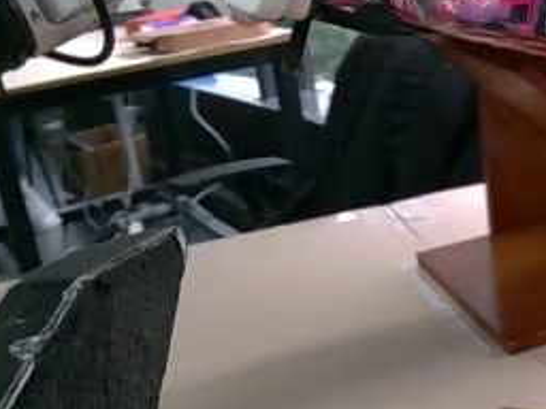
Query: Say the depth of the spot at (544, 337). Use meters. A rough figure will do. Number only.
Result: 0.49
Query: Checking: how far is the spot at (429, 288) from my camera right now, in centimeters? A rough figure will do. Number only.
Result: 59
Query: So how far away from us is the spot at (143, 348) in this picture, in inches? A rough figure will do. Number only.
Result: 4
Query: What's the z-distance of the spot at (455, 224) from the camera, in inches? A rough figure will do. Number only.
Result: 27
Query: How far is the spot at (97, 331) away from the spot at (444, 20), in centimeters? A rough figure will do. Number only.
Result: 38
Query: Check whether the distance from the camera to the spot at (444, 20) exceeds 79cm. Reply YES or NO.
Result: NO
